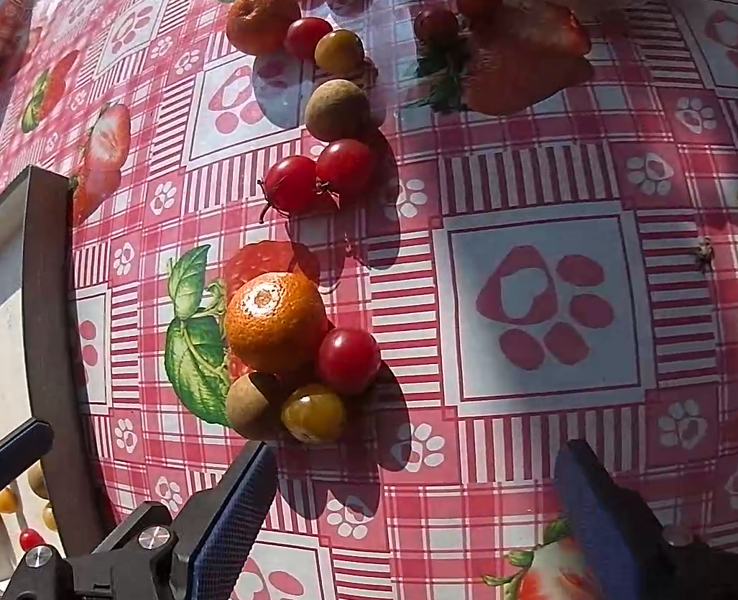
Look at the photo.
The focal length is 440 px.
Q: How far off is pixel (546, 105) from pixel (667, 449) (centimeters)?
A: 13.9cm.
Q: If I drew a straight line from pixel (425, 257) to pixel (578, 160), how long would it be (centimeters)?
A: 7.0cm.
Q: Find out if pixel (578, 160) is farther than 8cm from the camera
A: Yes.
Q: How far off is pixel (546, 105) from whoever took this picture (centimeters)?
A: 15.5cm.
